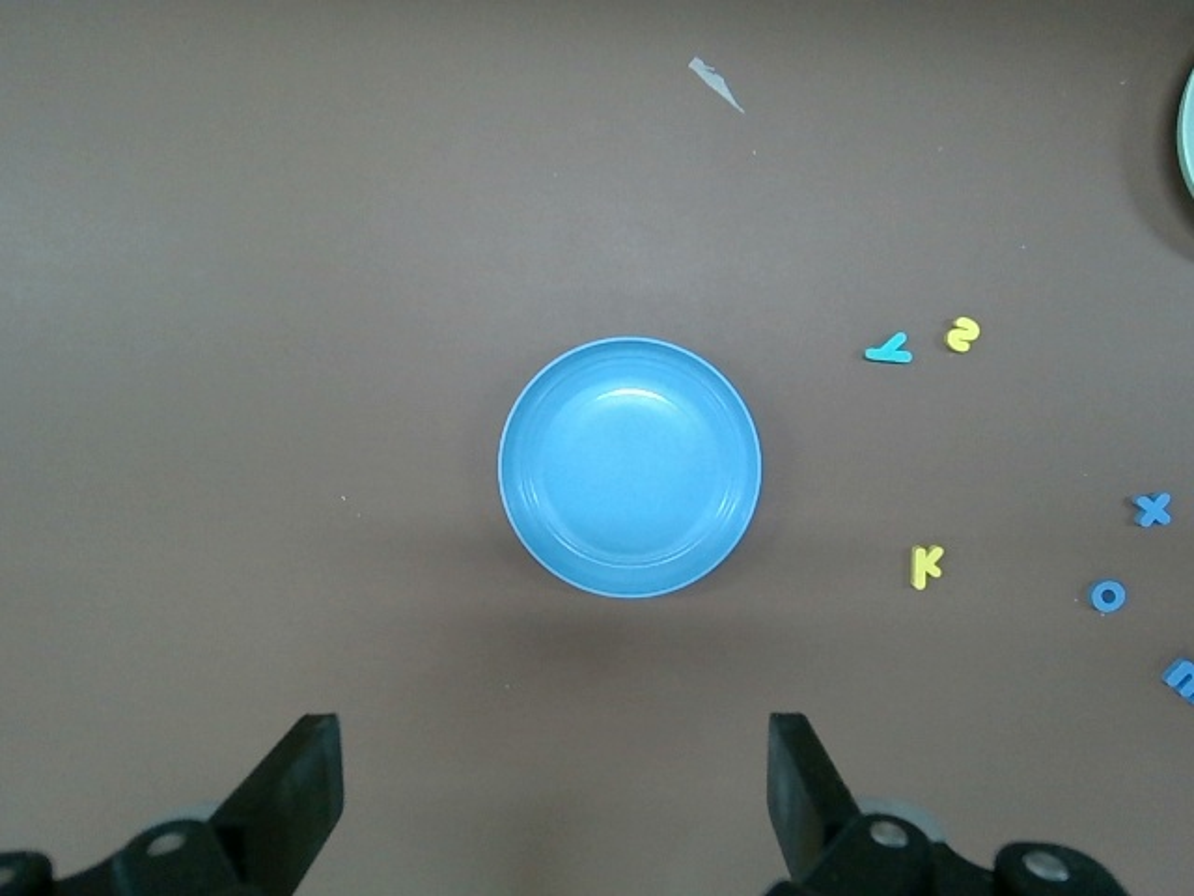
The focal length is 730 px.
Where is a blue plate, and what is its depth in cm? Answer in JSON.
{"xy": [629, 469], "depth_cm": 56.1}
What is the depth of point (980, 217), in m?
0.537
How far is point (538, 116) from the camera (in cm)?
54.3
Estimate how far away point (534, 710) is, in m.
0.591
